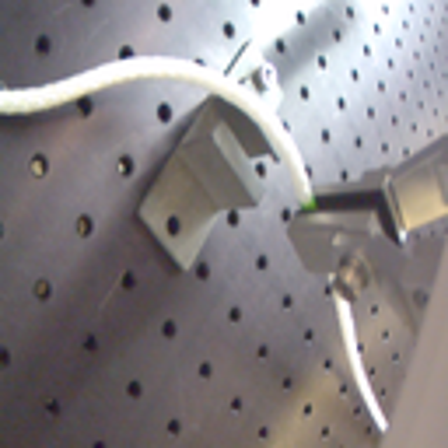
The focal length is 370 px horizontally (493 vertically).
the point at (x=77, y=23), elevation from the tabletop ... 0.0 cm
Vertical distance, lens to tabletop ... 13.8 cm
